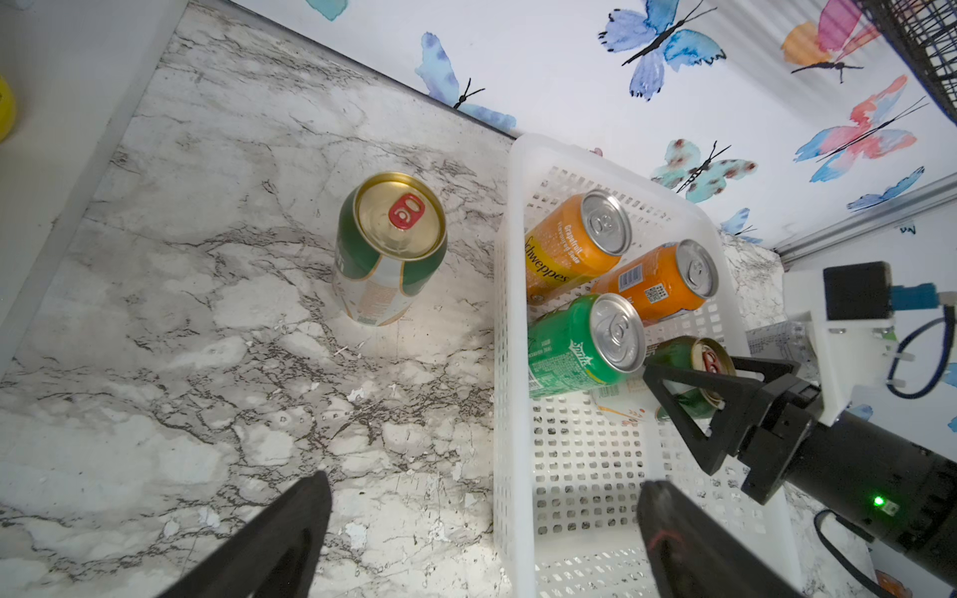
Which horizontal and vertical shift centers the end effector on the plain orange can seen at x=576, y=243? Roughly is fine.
7 cm to the right, then 1 cm up
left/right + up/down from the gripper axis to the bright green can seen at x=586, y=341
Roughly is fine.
7 cm to the right, then 3 cm down
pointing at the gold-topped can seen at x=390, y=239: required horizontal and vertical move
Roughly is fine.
5 cm to the left, then 3 cm up
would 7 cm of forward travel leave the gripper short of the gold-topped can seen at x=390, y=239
yes
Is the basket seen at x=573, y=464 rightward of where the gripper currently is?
yes
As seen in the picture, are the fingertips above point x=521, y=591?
yes
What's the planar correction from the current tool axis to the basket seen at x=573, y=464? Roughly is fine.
9 cm to the right, then 18 cm down
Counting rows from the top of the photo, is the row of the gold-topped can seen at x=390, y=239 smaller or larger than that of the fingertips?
smaller
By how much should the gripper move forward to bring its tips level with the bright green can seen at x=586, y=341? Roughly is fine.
approx. 13 cm
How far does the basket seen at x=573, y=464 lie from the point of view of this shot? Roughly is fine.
approx. 32 cm
